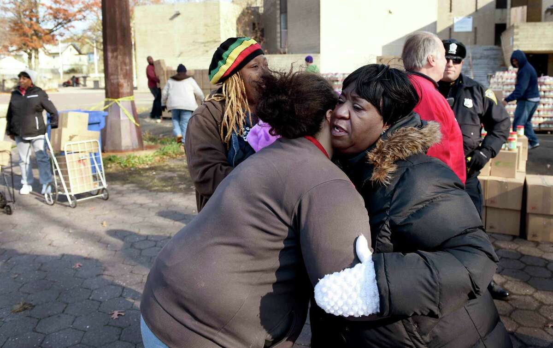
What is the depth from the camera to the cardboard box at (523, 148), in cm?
616.0
